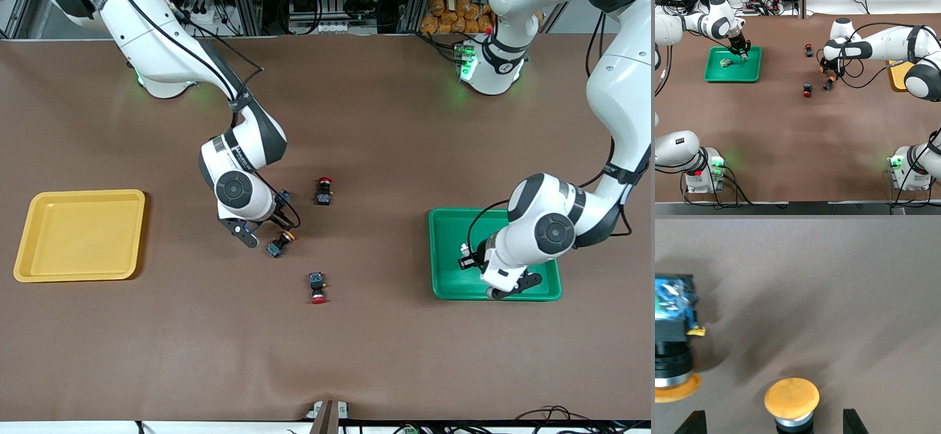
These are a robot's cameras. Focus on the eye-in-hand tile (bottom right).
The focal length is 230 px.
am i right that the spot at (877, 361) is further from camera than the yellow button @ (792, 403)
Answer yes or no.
yes
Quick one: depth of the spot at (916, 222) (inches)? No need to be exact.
Somewhere near 6 in.
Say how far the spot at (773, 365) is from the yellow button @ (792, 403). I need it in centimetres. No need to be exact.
I get 4 cm.
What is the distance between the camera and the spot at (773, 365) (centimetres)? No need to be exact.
Somewhere near 18 cm.
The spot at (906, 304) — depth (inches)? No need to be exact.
Depth: 7 in.
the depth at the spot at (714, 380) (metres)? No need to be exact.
The depth is 0.18 m.
